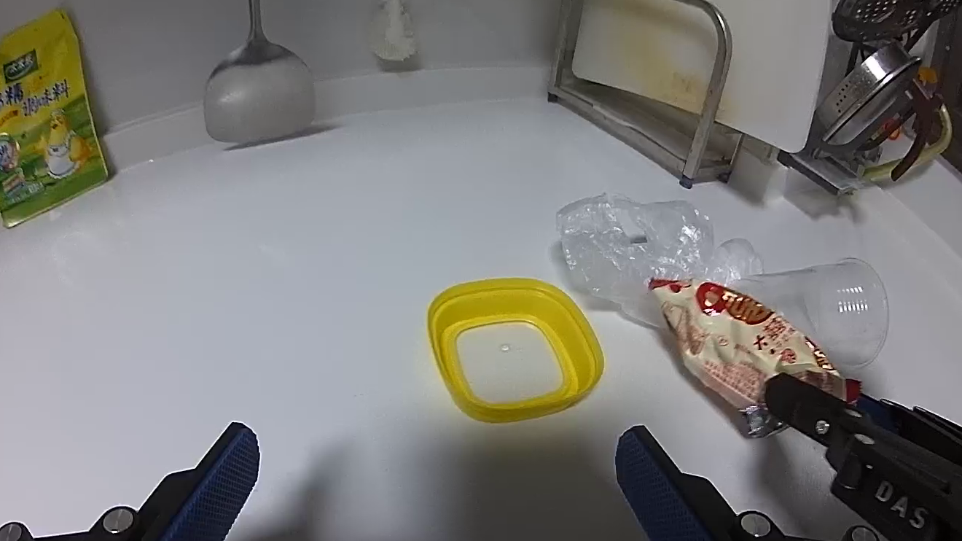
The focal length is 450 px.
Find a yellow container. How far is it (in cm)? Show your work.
Location: (468, 306)
Opposite edges: (438, 367), (589, 325)
Apparent size = sqrt((589 - 438)**2 + (367 - 325)**2) = 157 px
Real size ~ 7.2 cm
Distance = focal length * real size / apparent size = 450 * 7.2 / 157 = 20.6 cm
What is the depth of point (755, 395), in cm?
16.0
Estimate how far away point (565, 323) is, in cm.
20.4
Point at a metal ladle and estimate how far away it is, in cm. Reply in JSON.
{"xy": [257, 95], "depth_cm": 30.6}
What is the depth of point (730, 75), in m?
0.28
